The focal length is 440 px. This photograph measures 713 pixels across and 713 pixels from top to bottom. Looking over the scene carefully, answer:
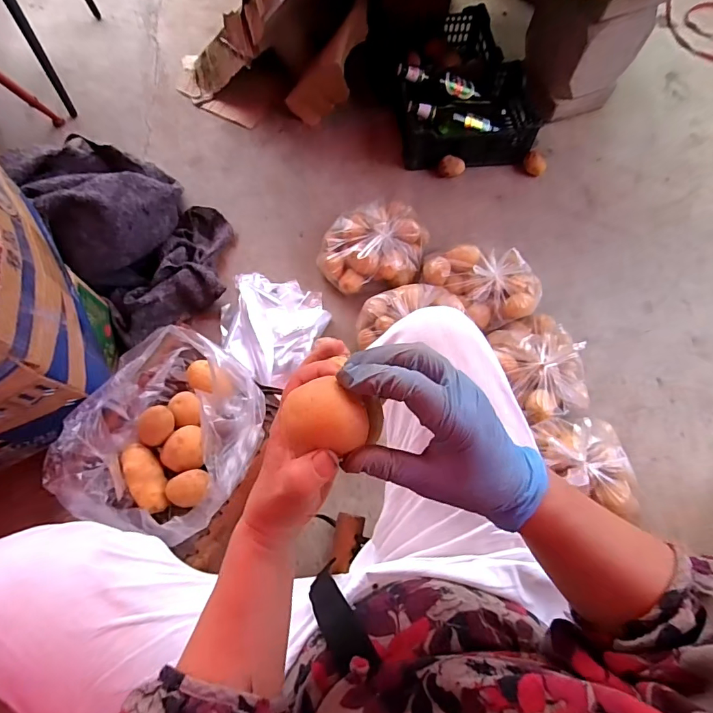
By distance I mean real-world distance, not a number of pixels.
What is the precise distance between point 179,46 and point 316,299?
0.967 m

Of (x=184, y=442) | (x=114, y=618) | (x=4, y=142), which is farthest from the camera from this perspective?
(x=4, y=142)

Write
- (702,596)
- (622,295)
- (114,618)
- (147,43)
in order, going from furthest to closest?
(147,43), (622,295), (114,618), (702,596)

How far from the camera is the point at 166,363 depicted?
64.5 centimetres

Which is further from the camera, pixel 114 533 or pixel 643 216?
pixel 643 216

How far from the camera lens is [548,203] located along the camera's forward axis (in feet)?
3.774

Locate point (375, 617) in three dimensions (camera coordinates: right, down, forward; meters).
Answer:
(0.017, 0.225, 0.375)

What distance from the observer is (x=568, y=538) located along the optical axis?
29.4cm

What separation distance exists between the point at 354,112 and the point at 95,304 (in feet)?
2.823

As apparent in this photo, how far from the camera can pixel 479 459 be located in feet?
0.847

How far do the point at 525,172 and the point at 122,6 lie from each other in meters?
1.390

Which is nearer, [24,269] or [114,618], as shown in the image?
[114,618]

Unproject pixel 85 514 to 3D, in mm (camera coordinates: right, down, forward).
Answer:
(-336, 196, 535)

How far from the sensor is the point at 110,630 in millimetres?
370

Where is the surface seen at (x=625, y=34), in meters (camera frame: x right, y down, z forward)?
(0.618, -0.741, 1.027)

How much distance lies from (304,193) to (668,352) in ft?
3.114

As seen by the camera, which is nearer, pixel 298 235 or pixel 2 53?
pixel 298 235

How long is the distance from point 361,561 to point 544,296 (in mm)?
776

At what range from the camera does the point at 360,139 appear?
1.241 metres

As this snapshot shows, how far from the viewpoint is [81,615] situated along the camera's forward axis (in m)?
0.369

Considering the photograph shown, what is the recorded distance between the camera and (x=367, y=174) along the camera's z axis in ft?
3.945

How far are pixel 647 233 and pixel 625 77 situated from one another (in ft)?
1.883

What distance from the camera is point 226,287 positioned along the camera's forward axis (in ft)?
3.430
